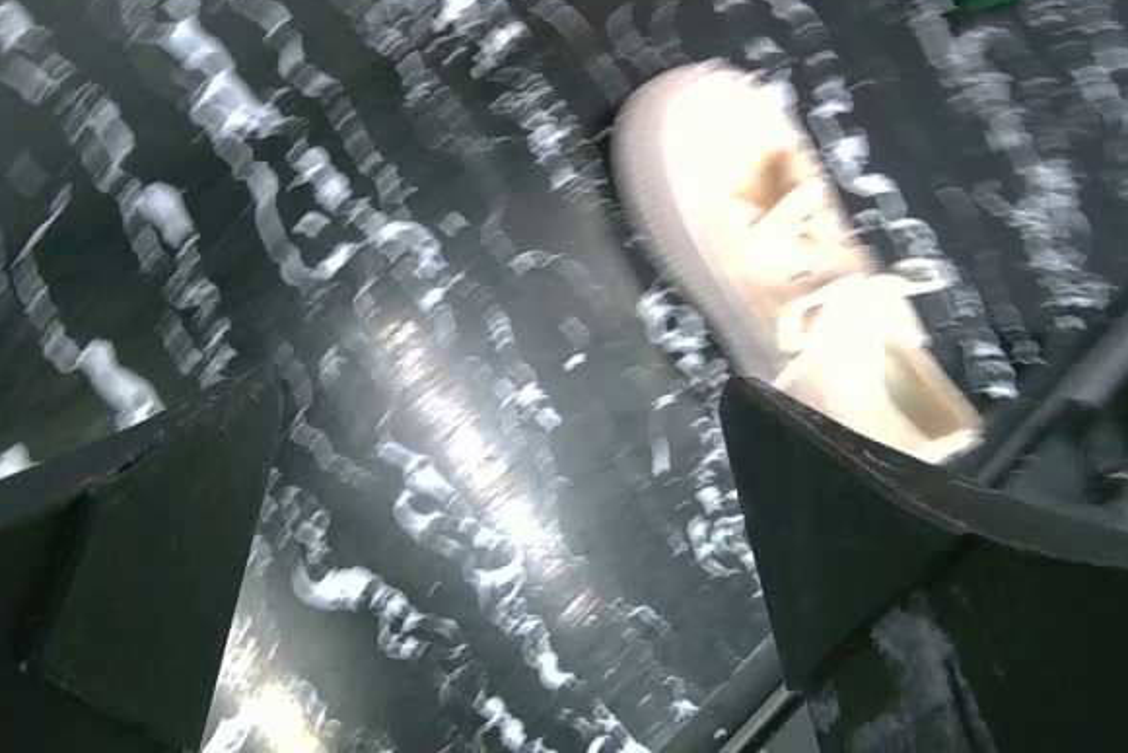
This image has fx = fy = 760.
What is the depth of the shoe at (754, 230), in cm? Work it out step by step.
Actual size ~ 24.3 cm
Opposite edges: (629, 101), (965, 448)
Apparent size = sqrt((965 - 629)**2 + (448 - 101)**2) = 483 px
Depth = focal length * actual size / apparent size = 760 * 24.3 / 483 = 38.2 cm
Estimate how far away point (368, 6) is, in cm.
37.6
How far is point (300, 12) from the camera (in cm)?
36.4
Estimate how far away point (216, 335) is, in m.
0.339
